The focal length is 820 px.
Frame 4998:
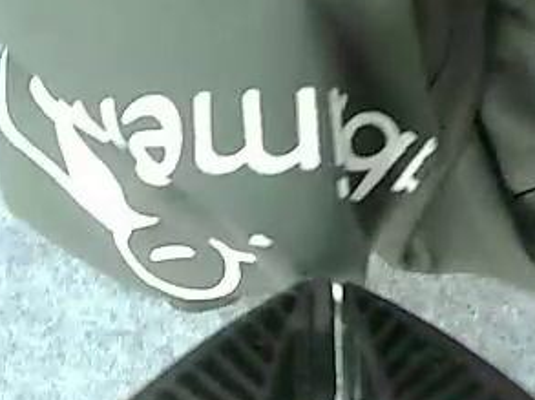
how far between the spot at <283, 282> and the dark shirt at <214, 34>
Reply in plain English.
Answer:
The distance of the spot at <283, 282> from the dark shirt at <214, 34> is about 4.5 cm.
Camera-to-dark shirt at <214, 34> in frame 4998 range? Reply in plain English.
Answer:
The dark shirt at <214, 34> in frame 4998 lies at roughly 13.2 cm from the camera.
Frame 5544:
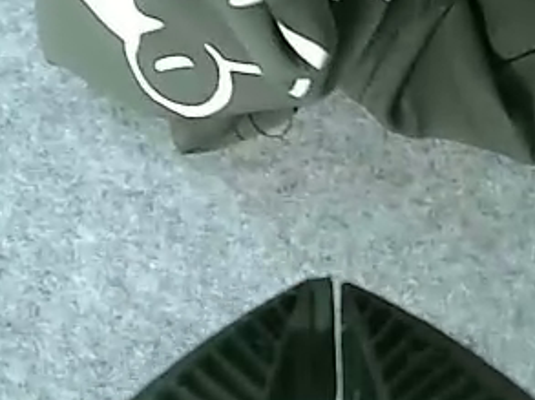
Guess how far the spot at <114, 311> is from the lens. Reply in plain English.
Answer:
The spot at <114, 311> appears at a camera distance of 28.7 cm.
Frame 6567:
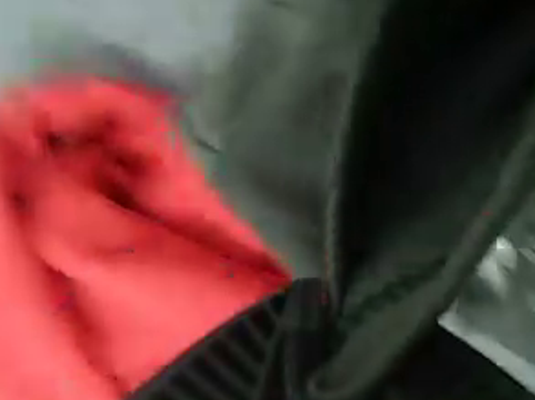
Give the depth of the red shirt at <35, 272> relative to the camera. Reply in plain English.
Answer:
The scene depth at the red shirt at <35, 272> is 25.2 cm.
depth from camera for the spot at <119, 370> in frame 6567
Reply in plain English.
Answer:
Seen from the camera, the spot at <119, 370> in frame 6567 lies at a depth of 25.3 cm.
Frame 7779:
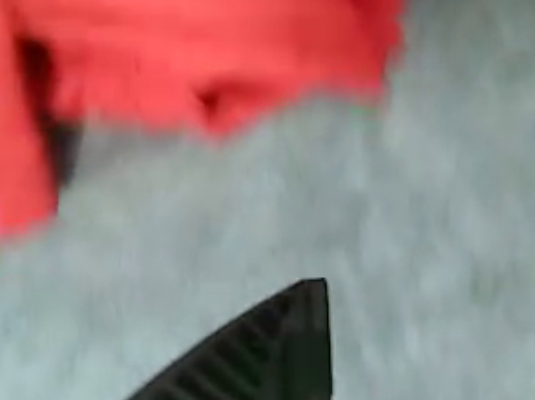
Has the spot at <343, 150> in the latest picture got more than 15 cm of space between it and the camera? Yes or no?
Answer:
yes
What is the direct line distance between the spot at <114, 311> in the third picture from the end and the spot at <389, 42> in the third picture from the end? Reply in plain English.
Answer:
The distance separating the spot at <114, 311> in the third picture from the end and the spot at <389, 42> in the third picture from the end is roughly 13.7 cm.
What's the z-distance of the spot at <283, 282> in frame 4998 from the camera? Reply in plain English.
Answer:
The distance between the lens and the spot at <283, 282> in frame 4998 is 14.7 cm.
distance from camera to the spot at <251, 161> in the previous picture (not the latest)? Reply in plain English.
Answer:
Looking through the camera, the spot at <251, 161> in the previous picture (not the latest) is about 21.8 cm away.
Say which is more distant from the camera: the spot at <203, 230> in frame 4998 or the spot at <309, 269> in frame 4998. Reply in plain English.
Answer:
Between the spot at <203, 230> in frame 4998 and the spot at <309, 269> in frame 4998, the one lying at greater depth is the spot at <203, 230> in frame 4998.
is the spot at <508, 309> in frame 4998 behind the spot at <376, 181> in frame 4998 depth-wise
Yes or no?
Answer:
yes
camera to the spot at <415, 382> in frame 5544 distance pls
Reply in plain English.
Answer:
Measured from the camera, the spot at <415, 382> in frame 5544 is 10.7 cm away.
